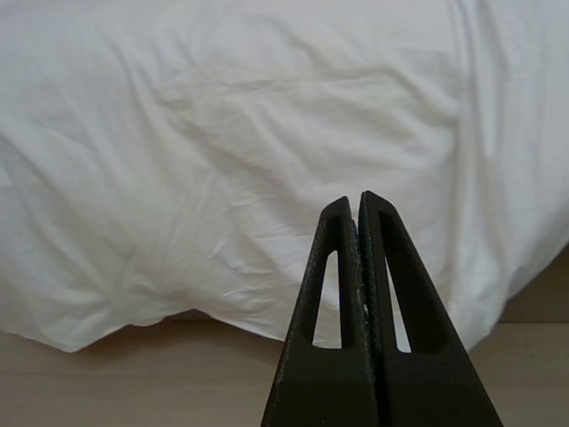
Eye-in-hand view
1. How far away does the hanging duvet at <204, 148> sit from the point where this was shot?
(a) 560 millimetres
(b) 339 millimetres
(a) 560 millimetres
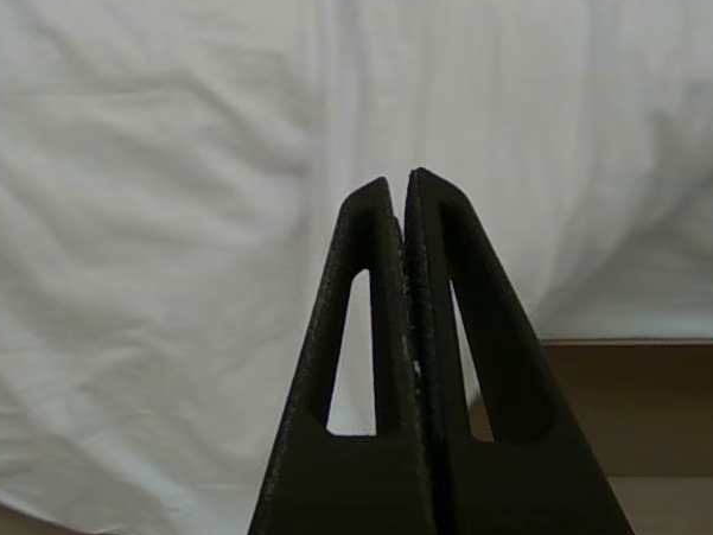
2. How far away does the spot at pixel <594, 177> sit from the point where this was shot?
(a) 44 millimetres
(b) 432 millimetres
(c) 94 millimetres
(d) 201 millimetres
(b) 432 millimetres
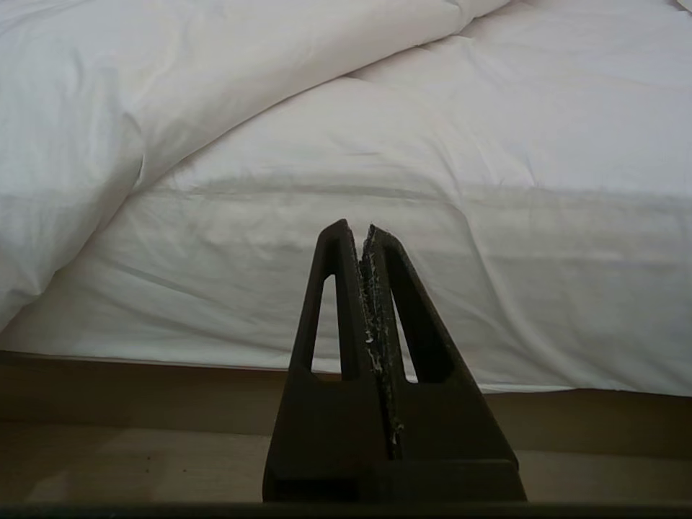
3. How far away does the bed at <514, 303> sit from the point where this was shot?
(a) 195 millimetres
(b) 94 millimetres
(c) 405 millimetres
(c) 405 millimetres
